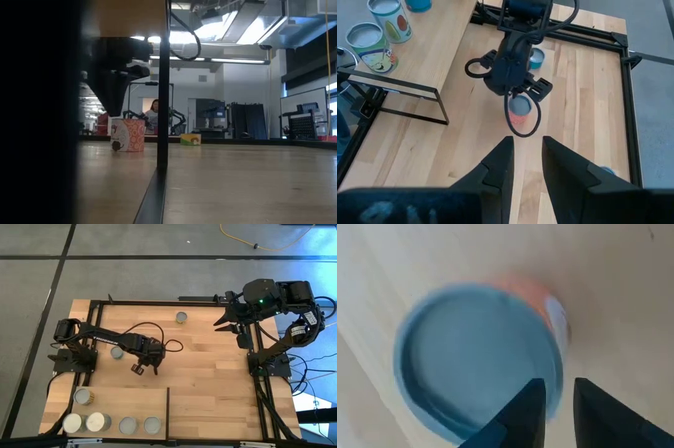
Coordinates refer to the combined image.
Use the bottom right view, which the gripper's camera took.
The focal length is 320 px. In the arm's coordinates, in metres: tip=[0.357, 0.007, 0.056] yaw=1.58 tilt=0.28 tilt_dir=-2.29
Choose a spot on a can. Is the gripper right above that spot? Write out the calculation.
Can: pixel (475, 366)
Going straight down, the gripper lands at: (572, 353)
Gap right in the picture ~ -0.032 m
Gap up in the picture ~ 0.005 m, ignoring height (the point only appears below the landing spot because of the viewpoint)
Picture right, in the arm's axes = (cos(yaw), sin(yaw)) = (cos(1.58), sin(1.58)) = (-0.009, 1.000)
Picture up, in the arm's axes = (-sin(yaw), cos(yaw)) = (-1.000, -0.009)
Move = gap right * picture right + gap up * picture up = -0.032 * (-0.009, 1.000) + 0.005 * (-1.000, -0.009) = (-0.005, -0.032) m
Target = tip + move = (0.357, 0.007) + (-0.005, -0.032) = (0.352, -0.025) m
Length of the move = sqrt((-0.005)**2 + (-0.032)**2) = 0.032 m
Lined up (within 0.02 m)? 0.032 >= 0.02, so no
